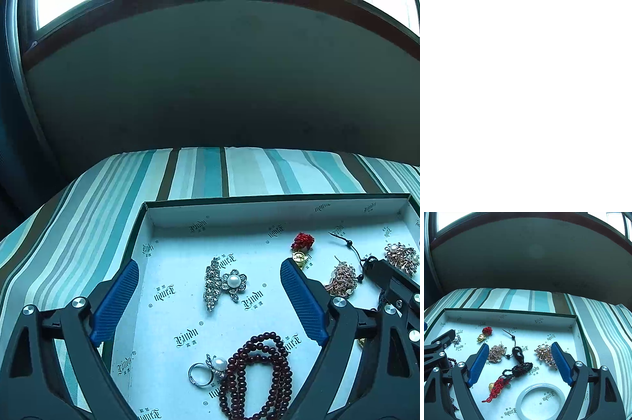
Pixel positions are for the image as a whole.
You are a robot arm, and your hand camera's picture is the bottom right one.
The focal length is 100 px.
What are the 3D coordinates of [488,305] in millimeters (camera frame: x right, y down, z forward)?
(-113, -30, 263)

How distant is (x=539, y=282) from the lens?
1.810ft

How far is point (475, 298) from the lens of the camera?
319mm

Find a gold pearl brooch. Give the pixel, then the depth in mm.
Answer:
[544, 353], 149 mm

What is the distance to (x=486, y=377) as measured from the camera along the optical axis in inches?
4.79

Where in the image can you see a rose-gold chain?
(496, 353)

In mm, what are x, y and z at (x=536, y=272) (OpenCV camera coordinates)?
(49, -244, 511)

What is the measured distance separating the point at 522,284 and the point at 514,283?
4.9 centimetres

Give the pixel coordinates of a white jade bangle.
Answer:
[540, 399]

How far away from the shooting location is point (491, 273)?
0.526 meters

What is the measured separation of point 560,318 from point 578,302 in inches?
6.97

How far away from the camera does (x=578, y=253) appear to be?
401 mm

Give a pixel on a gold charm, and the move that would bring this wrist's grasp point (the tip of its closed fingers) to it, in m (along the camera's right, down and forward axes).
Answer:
(485, 333), offset (-0.074, -0.006, 0.051)

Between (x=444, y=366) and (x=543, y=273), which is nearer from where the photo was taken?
(x=444, y=366)

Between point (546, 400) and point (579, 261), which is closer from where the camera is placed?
point (546, 400)

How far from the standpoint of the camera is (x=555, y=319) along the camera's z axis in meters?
0.188

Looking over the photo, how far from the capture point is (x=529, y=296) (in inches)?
12.09

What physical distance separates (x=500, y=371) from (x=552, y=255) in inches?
21.04

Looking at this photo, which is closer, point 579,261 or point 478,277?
point 579,261

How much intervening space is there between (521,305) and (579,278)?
0.455 meters

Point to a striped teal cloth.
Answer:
[612,333]

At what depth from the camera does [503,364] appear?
142 millimetres

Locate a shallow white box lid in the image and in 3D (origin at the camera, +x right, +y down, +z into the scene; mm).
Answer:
[509,317], at (-37, 2, 194)
